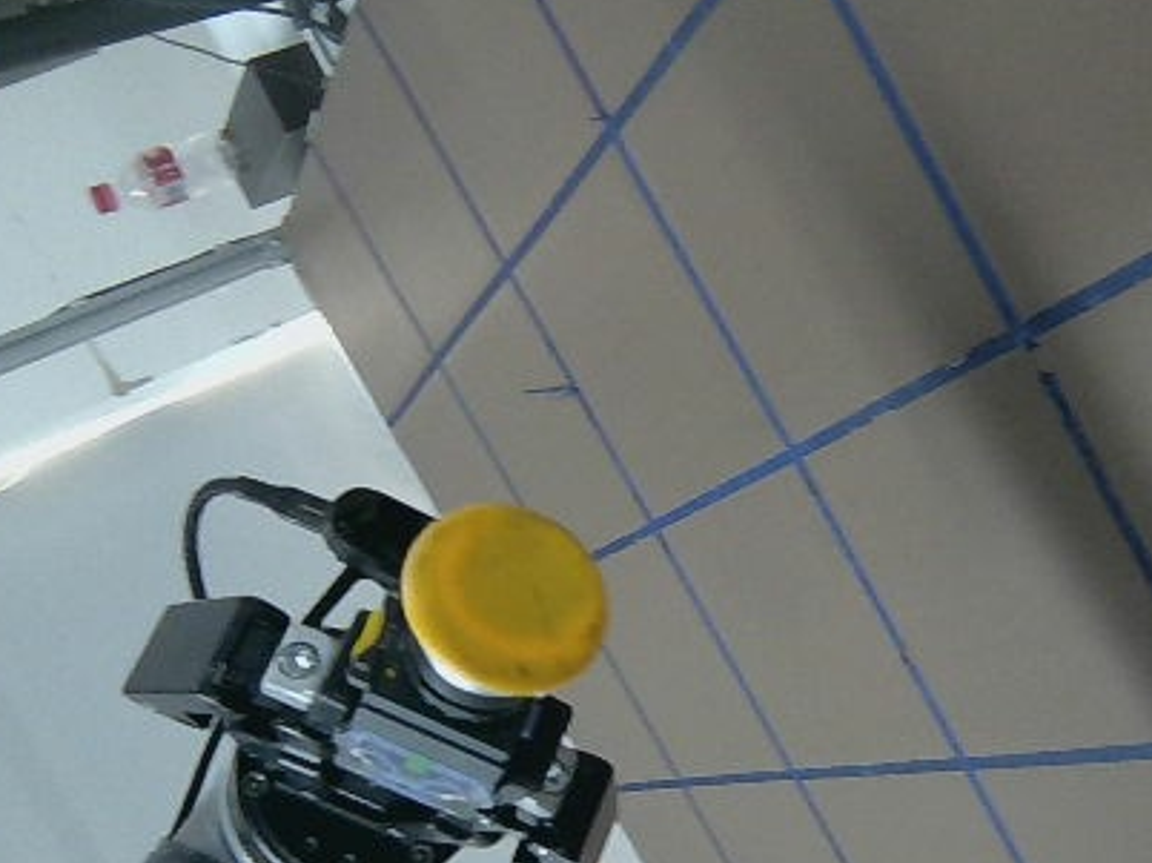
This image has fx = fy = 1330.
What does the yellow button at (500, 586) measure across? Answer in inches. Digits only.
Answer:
1.6
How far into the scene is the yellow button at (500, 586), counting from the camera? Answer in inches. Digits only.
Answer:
10.7
